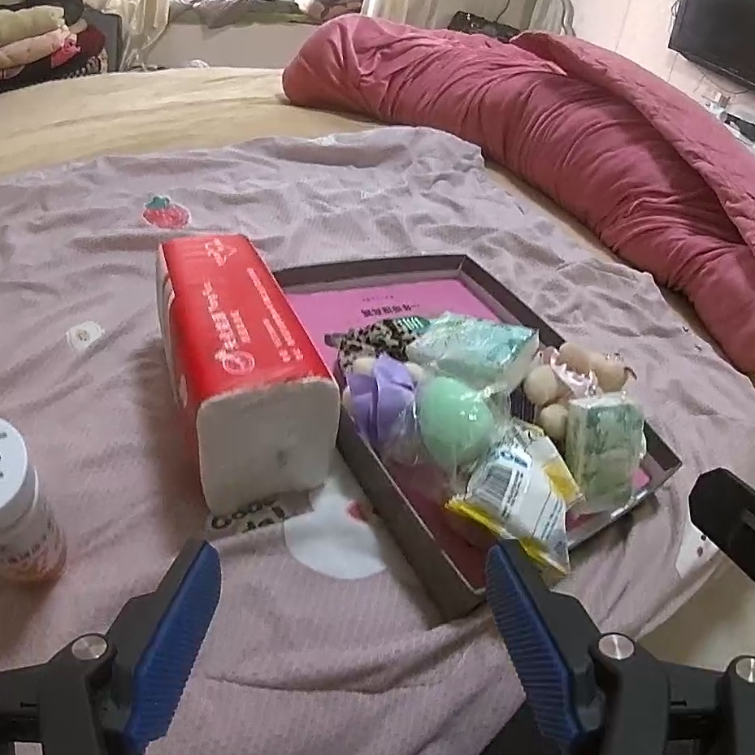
To push the dark shallow box near (660,457) aside, should the gripper travel along the right or left part of the frame?
right

Which side of the frame should the arm head for if it wants to touch the red tissue pack: left or right?
left

Starting above the green sponge, does the gripper need to move right in the image to reach the red tissue pack?
no

